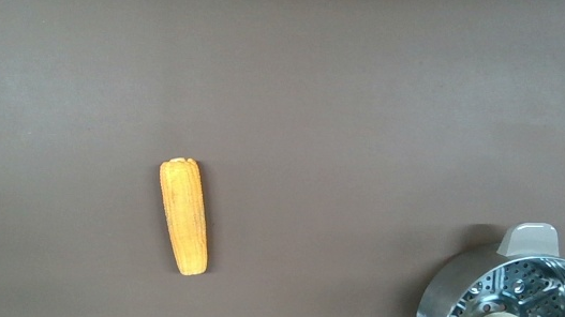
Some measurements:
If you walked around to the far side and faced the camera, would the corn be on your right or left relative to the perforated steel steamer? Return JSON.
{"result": "right"}
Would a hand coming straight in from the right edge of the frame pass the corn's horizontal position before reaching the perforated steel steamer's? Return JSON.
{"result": "no"}
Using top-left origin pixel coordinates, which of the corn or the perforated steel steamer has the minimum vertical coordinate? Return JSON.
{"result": "the corn"}
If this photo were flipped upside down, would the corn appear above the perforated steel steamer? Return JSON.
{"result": "no"}
